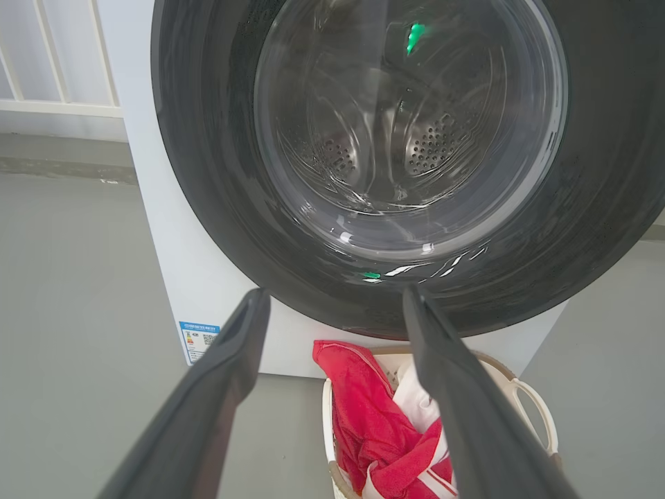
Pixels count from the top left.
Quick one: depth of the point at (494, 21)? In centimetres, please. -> approx. 33 centimetres
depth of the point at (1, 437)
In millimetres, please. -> approx. 466 millimetres
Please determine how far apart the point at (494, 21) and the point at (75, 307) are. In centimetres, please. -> approx. 86 centimetres
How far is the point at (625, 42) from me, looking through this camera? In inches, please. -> approx. 12 inches
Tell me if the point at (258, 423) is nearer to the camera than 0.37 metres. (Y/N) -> N
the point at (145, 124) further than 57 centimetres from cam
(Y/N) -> N
